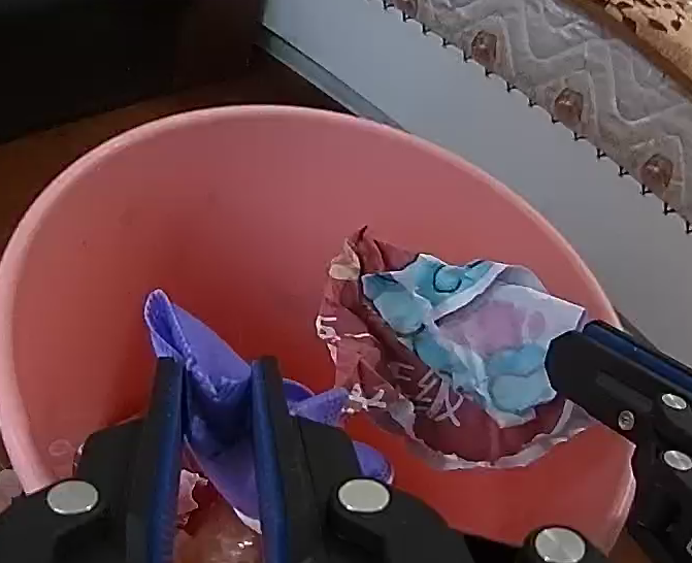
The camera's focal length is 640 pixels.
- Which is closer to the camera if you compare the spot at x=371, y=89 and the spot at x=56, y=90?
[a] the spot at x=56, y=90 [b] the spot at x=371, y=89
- [a]
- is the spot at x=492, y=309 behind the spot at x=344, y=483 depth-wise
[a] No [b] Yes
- [b]
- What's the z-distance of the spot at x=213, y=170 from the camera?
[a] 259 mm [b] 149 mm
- [a]
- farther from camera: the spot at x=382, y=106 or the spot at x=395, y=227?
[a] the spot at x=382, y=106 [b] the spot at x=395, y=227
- [a]
